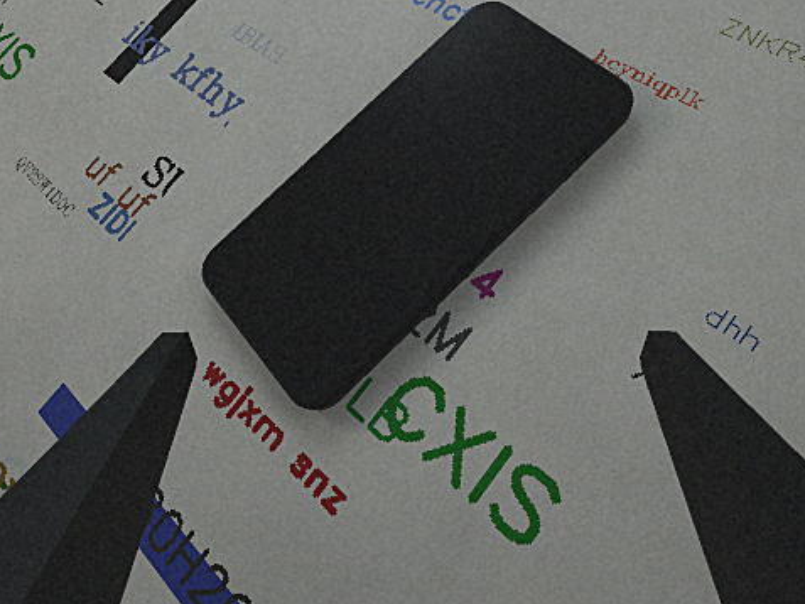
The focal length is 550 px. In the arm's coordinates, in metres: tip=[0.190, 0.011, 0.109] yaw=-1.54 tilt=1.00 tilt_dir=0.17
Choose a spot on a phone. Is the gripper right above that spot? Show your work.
Phone: pixel (410, 199)
Spot straight below the gripper: (457, 376)
Gap right in the image: about -0.014 m
Gap up in the image: about 0.060 m
Image right, in the arm's axes = (cos(yaw), sin(yaw)) = (cos(-1.54), sin(-1.54)) = (0.031, -1.000)
Image up, in the arm's axes = (-sin(yaw), cos(yaw)) = (1.000, 0.031)
Move = gap right * image right + gap up * image up = -0.014 * (0.031, -1.000) + 0.060 * (1.000, 0.031) = (0.060, 0.016) m
Goal = tip + move = (0.190, 0.011) + (0.060, 0.016) = (0.250, 0.027) m
Distance to move = sqrt(0.060^2 + 0.016^2) = 0.062 m
Lined up (within 0.02 m)? 0.062 >= 0.02, so no
